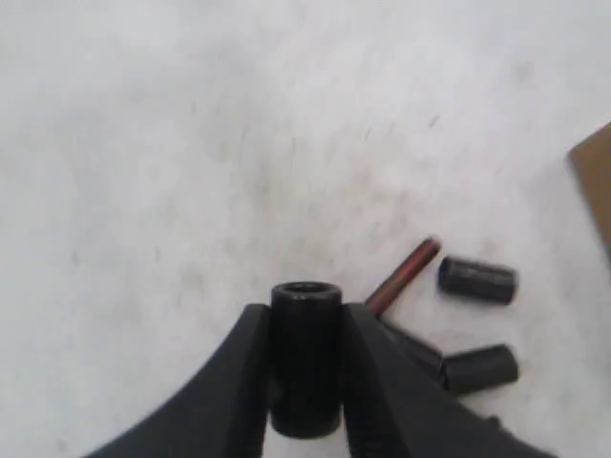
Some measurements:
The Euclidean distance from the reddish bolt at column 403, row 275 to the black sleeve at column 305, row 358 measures 133 mm.
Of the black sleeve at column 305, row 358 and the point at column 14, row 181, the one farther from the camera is the point at column 14, row 181.
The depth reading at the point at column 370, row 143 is 250 mm.
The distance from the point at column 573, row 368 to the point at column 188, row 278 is 197 mm.
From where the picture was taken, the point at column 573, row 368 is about 236 mm away.
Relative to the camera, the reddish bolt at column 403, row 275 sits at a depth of 232 mm.
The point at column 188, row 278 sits 234 mm from the camera.
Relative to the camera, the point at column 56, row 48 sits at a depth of 249 mm.
